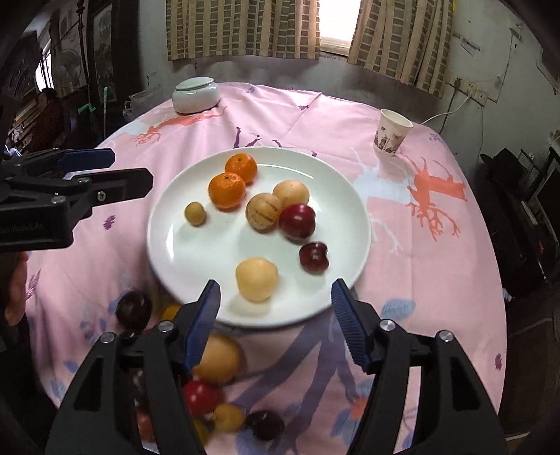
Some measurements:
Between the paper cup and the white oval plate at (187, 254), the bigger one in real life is the white oval plate.
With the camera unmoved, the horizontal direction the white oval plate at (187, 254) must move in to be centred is right.
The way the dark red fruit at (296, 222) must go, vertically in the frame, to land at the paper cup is up.
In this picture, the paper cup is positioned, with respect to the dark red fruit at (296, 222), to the right.
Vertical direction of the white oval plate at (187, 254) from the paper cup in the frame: down
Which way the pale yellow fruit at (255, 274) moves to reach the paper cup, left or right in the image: right.
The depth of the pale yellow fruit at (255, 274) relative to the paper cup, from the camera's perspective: closer.
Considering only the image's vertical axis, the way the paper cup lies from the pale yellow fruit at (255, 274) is up.
